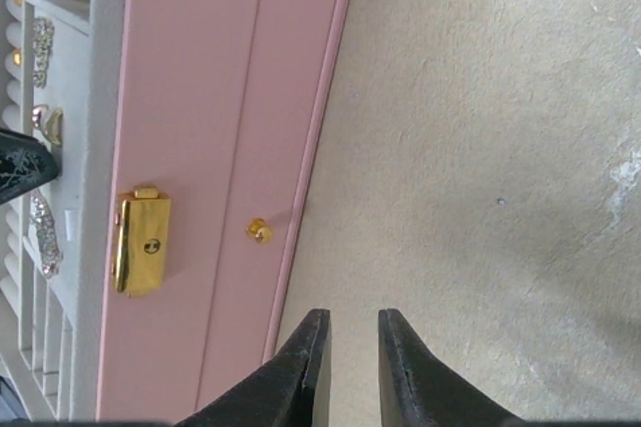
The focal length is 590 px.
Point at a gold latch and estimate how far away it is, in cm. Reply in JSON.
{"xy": [144, 206], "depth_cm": 18.3}
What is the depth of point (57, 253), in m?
0.225
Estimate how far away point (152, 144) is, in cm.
18.0
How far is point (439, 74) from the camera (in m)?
0.181
